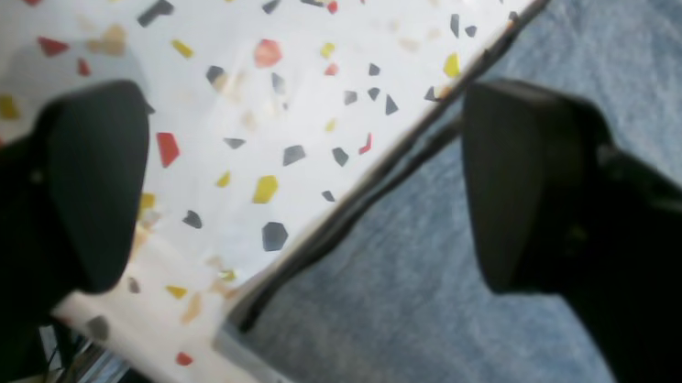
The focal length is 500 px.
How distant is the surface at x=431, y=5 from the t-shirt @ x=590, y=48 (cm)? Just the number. 12.4
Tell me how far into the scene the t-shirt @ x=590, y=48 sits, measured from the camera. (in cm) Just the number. 31.0
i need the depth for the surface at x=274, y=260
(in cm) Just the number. 23.8
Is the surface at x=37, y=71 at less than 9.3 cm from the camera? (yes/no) No
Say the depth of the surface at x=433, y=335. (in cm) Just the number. 28.8
